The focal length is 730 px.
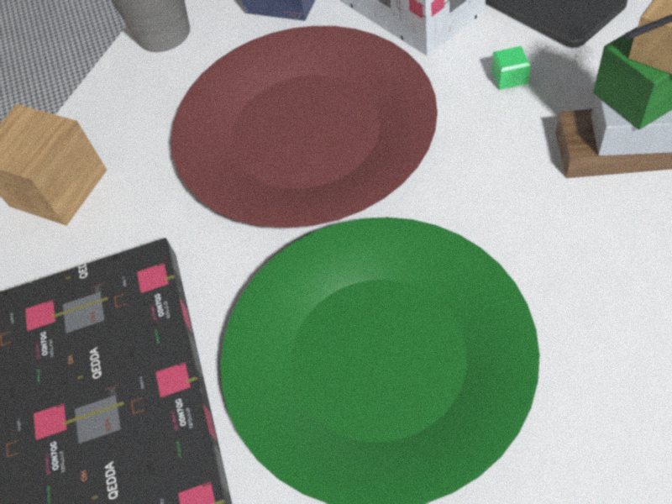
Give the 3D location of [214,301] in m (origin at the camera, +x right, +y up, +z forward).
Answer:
(-0.079, -0.032, 0.474)

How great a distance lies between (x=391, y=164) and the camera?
1.641 ft

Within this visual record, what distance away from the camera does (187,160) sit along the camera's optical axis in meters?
0.52

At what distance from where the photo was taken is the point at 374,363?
432 mm

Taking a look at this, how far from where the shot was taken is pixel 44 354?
44.1 cm

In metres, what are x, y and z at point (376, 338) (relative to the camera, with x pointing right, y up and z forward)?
(0.025, -0.052, 0.440)

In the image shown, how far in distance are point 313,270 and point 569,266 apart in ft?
0.53

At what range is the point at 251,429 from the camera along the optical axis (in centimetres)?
40.8

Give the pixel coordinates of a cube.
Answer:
[511,67]

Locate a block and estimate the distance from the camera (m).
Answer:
(46,164), 0.487 m

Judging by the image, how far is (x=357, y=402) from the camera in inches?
16.54

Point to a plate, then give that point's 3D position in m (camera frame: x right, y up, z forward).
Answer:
[304,126], at (-0.023, 0.093, 0.541)

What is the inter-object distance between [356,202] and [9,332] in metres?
0.23

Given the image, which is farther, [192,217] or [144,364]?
[192,217]

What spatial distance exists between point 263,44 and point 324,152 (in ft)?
0.39

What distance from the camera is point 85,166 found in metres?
0.52

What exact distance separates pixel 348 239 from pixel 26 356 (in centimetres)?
21.0

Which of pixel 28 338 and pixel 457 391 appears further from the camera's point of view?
pixel 28 338

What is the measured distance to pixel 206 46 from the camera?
608mm
